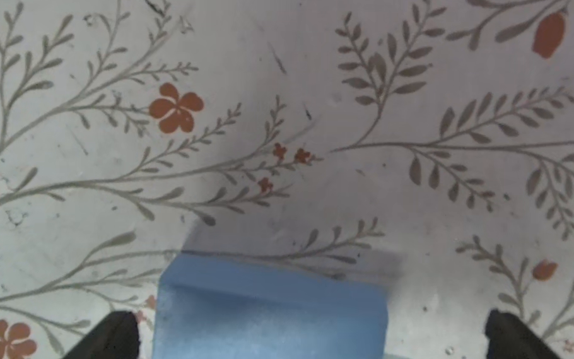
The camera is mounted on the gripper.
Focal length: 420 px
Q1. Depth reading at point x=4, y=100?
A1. approx. 4.9 in

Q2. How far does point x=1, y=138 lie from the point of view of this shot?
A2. approx. 5.1 in

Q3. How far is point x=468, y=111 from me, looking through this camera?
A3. approx. 4.3 in

